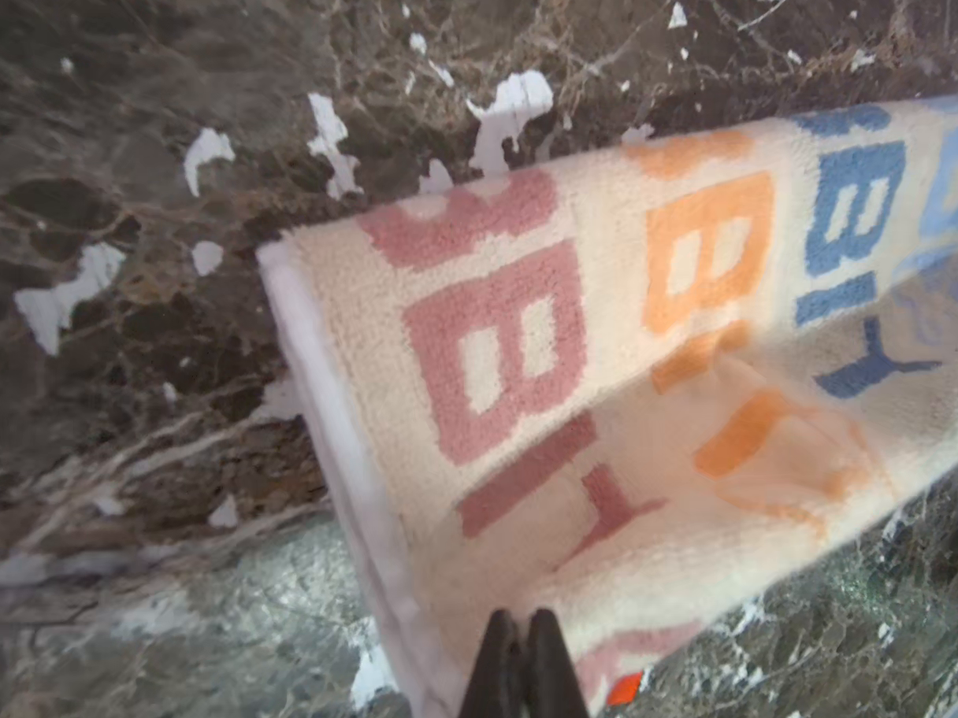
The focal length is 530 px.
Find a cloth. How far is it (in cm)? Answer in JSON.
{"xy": [641, 363], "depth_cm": 14.0}
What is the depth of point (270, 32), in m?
0.11
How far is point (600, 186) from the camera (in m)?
0.12
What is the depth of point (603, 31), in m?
0.14
